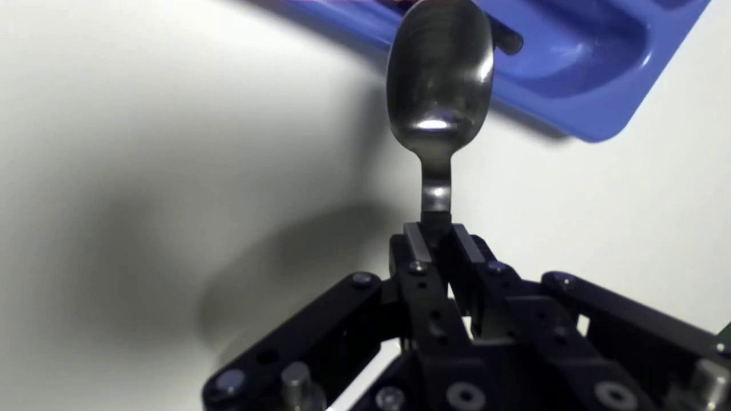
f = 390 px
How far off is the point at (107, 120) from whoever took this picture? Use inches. approximately 9 inches
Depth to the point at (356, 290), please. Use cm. approximately 12 centimetres
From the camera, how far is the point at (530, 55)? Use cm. approximately 26 centimetres
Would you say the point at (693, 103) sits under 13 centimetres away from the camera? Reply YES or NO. NO
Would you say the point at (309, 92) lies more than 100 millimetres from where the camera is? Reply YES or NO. YES
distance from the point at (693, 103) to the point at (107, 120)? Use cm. approximately 42 centimetres
